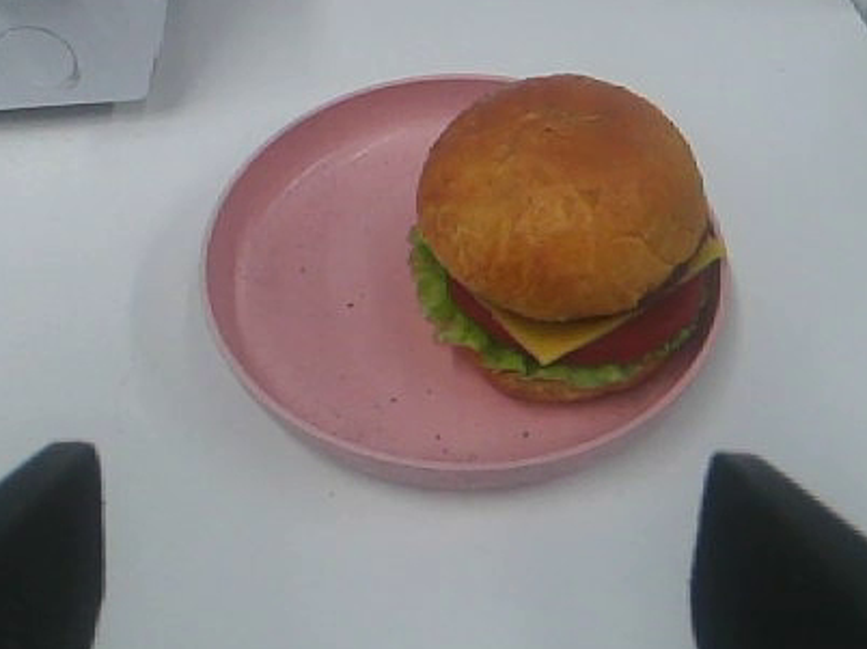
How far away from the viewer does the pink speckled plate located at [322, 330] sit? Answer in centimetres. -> 43 centimetres
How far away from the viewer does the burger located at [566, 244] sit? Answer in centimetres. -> 34 centimetres
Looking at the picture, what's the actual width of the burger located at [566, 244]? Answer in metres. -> 0.11 metres
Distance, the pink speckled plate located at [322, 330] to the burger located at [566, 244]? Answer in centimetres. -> 13 centimetres
